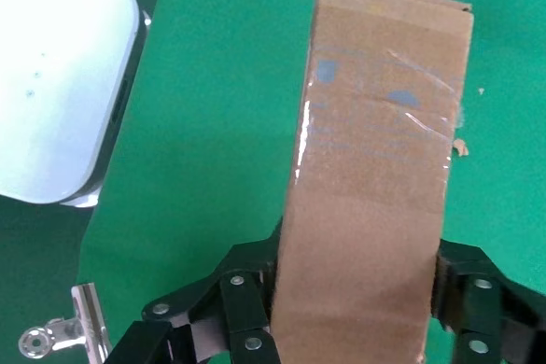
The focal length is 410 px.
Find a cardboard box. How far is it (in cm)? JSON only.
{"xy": [391, 36], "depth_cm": 12.7}
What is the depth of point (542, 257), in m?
0.39
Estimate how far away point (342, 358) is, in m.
0.13
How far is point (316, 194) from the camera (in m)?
0.13
